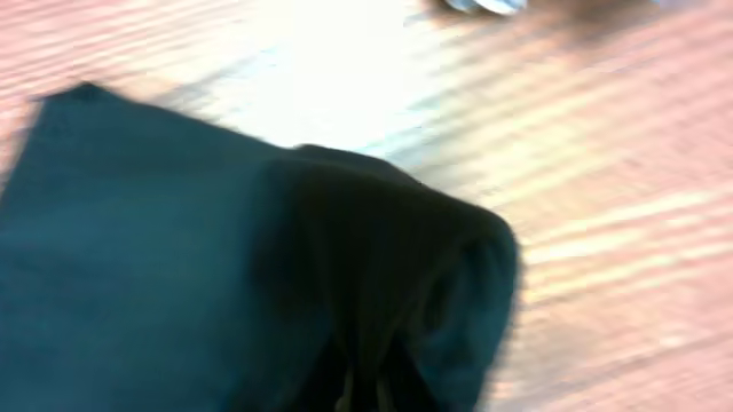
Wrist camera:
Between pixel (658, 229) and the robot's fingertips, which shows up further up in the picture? Pixel (658, 229)
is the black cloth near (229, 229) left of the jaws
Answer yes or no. Yes
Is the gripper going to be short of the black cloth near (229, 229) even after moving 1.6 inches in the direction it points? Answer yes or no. Yes
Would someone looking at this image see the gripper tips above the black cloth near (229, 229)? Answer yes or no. No
